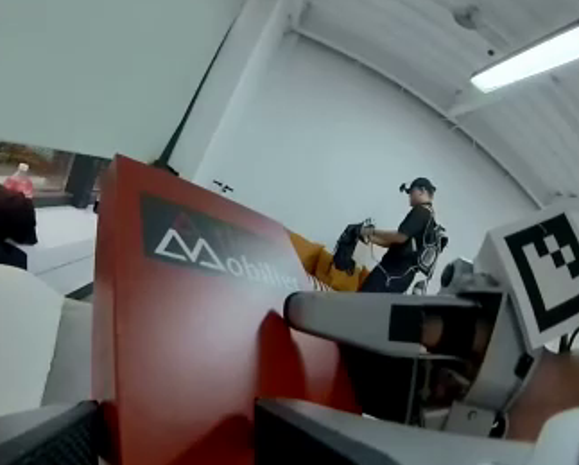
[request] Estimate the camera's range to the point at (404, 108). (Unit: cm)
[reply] ~326.1 centimetres.
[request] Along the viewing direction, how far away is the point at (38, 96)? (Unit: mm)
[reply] ~532 millimetres.
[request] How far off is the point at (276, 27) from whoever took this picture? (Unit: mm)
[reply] ~2319 millimetres.
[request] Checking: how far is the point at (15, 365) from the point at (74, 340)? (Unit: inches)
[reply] ~5.4 inches.
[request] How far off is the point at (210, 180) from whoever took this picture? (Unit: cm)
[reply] ~270.7 centimetres.
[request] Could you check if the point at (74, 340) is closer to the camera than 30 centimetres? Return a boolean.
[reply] False
